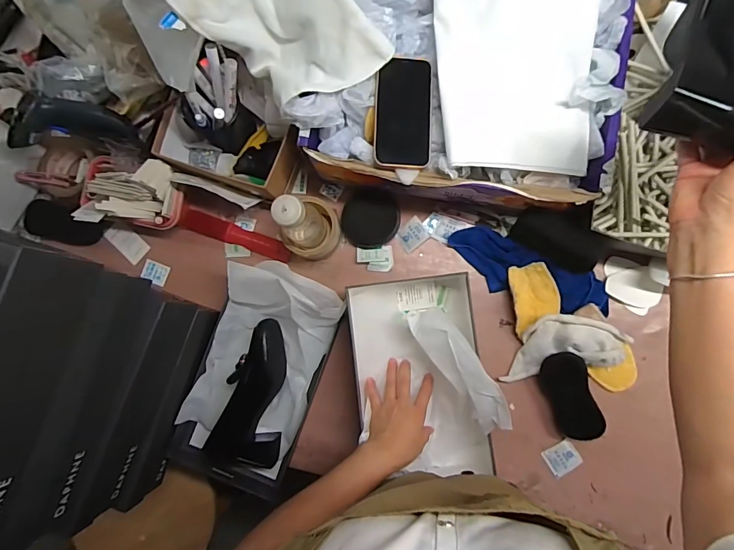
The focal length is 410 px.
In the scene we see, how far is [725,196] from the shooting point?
344mm

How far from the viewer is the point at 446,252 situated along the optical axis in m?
0.67

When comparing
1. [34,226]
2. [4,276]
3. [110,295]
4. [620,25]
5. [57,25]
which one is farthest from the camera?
[34,226]

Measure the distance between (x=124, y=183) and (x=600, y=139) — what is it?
68.0 cm

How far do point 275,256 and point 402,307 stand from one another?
0.735 ft

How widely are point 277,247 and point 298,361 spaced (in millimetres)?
190

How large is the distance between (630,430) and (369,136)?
23.01 inches

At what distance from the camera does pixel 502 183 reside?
0.53 meters

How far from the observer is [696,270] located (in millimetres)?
361

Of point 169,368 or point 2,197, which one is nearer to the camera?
point 169,368

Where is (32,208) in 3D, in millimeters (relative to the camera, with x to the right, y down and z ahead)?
(-571, -114, 697)

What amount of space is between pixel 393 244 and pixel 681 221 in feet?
1.26

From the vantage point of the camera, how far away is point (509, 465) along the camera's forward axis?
2.041 feet

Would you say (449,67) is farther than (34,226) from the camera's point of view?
No

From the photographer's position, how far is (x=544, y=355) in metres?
0.63

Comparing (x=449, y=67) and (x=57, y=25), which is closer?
(x=449, y=67)

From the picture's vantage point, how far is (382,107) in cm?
53.2

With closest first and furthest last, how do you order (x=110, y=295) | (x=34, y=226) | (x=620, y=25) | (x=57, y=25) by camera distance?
(x=110, y=295), (x=620, y=25), (x=57, y=25), (x=34, y=226)

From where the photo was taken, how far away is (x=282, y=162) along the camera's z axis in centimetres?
60.2

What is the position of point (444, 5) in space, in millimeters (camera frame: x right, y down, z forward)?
(101, -349, 527)

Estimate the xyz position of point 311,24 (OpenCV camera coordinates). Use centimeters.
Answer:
(-7.0, -31.5, 51.2)

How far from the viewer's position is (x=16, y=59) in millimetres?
740

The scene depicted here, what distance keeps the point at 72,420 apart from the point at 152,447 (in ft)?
0.64
